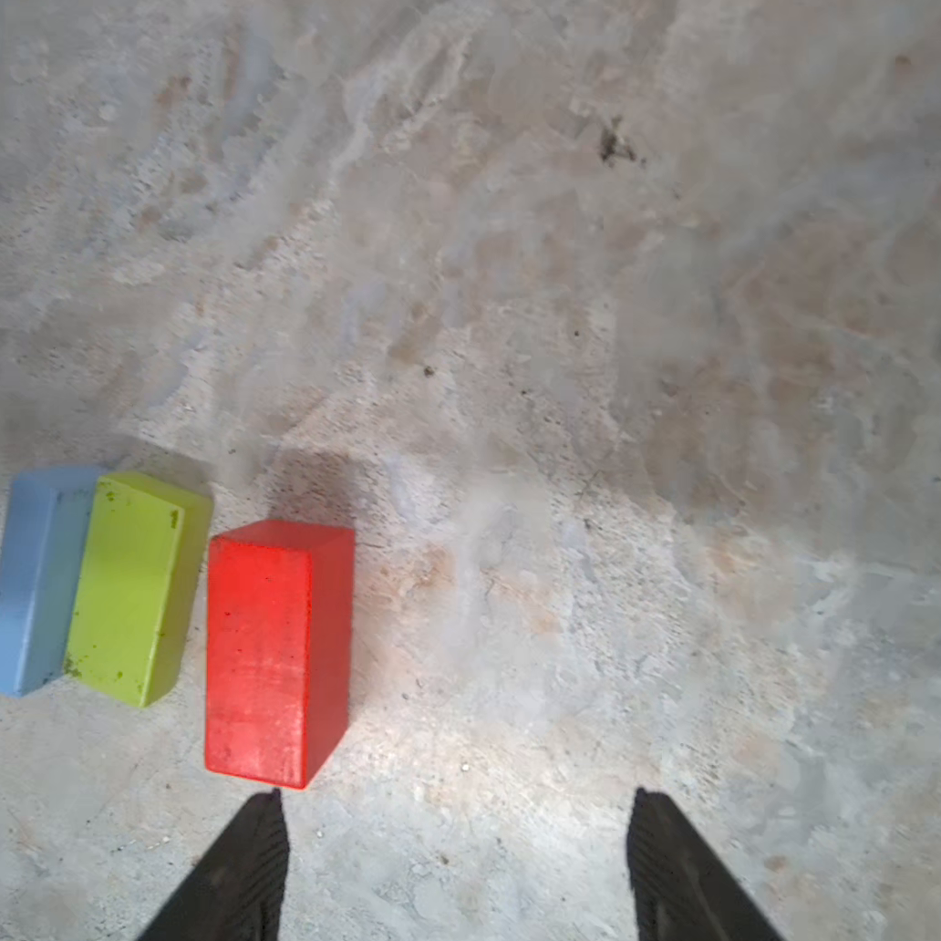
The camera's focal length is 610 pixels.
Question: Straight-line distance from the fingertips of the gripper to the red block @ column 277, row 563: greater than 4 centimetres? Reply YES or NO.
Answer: YES

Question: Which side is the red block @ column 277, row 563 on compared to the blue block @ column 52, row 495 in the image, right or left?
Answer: right

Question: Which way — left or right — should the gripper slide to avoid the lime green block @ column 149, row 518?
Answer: right

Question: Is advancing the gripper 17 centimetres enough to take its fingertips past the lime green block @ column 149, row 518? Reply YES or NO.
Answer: YES

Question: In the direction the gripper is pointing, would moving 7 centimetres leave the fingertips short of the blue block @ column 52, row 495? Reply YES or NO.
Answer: YES

